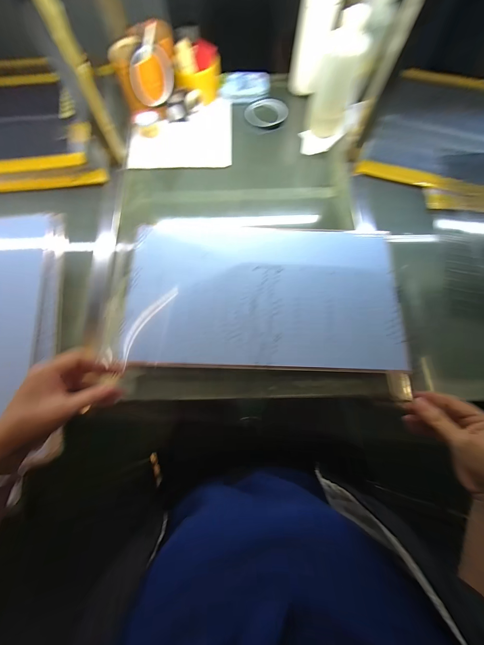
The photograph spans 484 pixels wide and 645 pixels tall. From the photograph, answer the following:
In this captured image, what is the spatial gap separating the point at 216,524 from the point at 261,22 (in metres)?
1.83

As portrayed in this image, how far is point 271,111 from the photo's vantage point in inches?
21.17

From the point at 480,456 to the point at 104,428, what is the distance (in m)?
0.60

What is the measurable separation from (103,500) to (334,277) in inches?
24.49

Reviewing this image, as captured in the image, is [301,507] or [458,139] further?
[458,139]

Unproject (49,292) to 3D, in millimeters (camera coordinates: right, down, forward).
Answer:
(-336, -52, 401)

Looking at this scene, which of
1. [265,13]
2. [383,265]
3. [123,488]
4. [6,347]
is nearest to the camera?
[383,265]

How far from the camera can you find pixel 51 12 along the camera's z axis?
29.6 centimetres

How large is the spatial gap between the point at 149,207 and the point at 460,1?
1.66 meters

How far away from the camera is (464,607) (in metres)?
0.29

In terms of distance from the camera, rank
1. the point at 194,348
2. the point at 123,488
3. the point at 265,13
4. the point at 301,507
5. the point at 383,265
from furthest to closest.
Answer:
the point at 265,13 > the point at 123,488 > the point at 383,265 > the point at 194,348 > the point at 301,507

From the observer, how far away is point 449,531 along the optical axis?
32.7 cm

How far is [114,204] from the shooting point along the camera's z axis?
1.510ft

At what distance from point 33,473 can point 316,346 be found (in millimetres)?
510

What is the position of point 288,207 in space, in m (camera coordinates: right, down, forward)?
(0.098, -0.240, 0.480)

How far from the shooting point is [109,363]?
305 millimetres

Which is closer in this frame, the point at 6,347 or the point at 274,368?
the point at 274,368

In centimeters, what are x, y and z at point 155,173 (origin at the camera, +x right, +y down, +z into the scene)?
(-18.4, -31.8, 48.8)

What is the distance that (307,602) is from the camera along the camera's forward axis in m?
0.20

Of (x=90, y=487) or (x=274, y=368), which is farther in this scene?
(x=90, y=487)

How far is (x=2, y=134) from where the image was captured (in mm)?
545

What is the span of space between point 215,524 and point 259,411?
1.253ft

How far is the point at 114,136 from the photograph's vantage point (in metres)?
0.44
